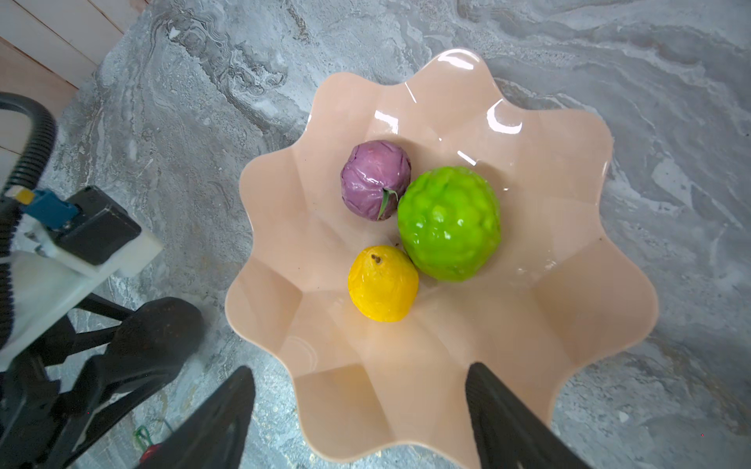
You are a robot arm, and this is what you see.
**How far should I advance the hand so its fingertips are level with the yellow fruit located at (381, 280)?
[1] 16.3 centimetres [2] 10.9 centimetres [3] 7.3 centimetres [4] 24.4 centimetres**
3

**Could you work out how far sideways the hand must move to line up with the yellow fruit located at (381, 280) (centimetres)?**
1.7 centimetres right

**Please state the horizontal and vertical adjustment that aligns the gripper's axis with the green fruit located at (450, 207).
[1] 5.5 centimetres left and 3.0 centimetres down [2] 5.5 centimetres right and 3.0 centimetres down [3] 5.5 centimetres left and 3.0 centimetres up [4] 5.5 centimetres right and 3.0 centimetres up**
4

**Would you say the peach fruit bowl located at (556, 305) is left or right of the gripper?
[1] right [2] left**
1

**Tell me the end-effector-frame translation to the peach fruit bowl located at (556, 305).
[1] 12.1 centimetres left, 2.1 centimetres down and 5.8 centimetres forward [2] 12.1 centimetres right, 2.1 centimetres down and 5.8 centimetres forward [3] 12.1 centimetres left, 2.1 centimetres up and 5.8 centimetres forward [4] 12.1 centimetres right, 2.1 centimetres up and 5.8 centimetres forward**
2

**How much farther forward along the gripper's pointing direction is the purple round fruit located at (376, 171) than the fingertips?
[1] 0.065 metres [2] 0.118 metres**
2

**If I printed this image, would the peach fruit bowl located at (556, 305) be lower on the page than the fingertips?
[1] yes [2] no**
2

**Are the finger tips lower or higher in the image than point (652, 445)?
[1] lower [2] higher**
2

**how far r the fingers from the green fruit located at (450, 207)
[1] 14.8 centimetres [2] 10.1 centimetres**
2

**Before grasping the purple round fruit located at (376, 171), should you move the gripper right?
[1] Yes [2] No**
1

